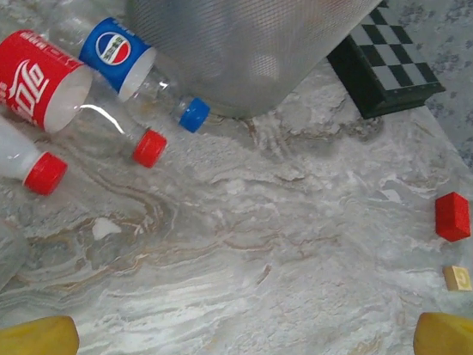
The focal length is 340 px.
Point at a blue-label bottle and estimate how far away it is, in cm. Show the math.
Position in the image: (115, 52)
Edge pixels: (102, 76), (133, 34)
Apparent span = sqrt((133 - 102)^2 + (76 - 34)^2) = 52 px
True span: about 4.5 cm
Distance = focal length * true span / apparent span = 340 * 4.5 / 52 = 29.4 cm
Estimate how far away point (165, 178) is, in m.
0.31
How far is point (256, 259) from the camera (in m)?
0.32
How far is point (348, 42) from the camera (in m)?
0.48
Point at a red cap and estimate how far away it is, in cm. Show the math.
Position in the image: (45, 174)
Edge pixels: (36, 191), (56, 156)
Apparent span = sqrt((56 - 36)^2 + (191 - 156)^2) = 40 px
True span: about 2.9 cm
Distance = focal length * true span / apparent span = 340 * 2.9 / 40 = 24.6 cm
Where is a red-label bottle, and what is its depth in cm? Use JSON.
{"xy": [38, 77], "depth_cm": 23.5}
